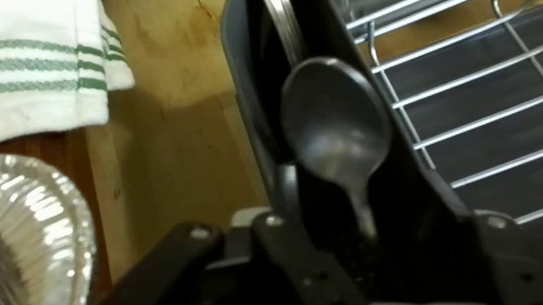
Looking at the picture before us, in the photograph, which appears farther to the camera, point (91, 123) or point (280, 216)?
point (91, 123)

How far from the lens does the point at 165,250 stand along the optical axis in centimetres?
11.2

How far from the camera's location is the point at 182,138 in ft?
1.300

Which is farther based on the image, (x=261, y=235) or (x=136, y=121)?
(x=136, y=121)

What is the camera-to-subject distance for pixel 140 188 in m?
0.385

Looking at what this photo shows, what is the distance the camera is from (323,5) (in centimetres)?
22.6

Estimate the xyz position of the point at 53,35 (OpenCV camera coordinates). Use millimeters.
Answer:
(-112, -61, 251)

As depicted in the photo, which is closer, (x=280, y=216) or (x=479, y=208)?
(x=280, y=216)

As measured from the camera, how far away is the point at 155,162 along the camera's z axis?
1.285ft

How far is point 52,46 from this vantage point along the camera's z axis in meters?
0.245

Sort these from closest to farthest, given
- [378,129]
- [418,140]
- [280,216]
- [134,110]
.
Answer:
1. [280,216]
2. [378,129]
3. [418,140]
4. [134,110]

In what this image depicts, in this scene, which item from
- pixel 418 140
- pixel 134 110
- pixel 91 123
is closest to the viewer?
pixel 91 123

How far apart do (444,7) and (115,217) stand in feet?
0.918

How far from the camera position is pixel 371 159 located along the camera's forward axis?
0.627ft

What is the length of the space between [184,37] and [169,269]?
1.197 feet

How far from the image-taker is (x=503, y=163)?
0.930 feet

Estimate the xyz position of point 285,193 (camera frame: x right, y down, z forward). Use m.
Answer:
(0.004, 0.012, 0.145)

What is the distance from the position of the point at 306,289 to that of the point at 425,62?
263mm

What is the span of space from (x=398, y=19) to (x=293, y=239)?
242 mm

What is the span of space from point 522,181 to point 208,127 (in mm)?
227

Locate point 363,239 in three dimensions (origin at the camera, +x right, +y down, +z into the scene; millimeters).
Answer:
(38, 36, 204)

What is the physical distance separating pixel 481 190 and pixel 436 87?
0.072 meters

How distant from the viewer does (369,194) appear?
20.3cm
